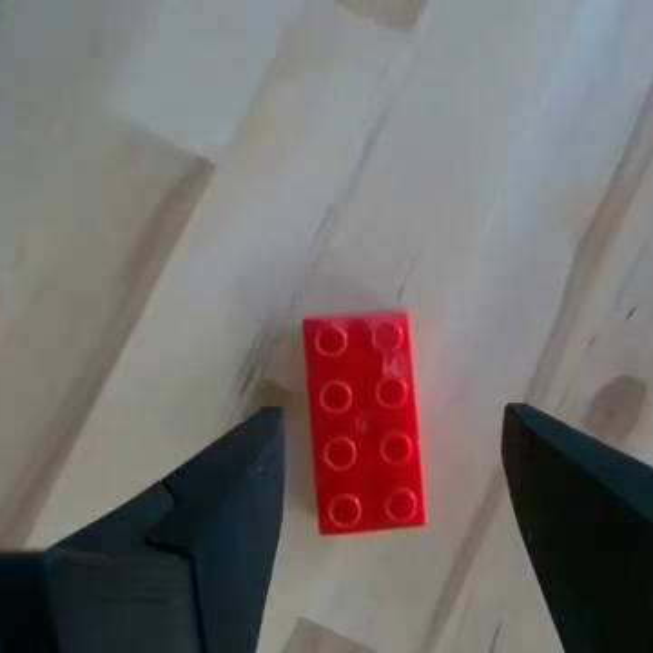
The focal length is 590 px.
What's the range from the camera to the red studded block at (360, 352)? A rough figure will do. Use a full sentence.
From the lens, the red studded block is about 176 mm away.
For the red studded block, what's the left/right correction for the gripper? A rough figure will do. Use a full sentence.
Seen from the wrist camera, the red studded block is offset from the fingertips by 6 mm to the left.
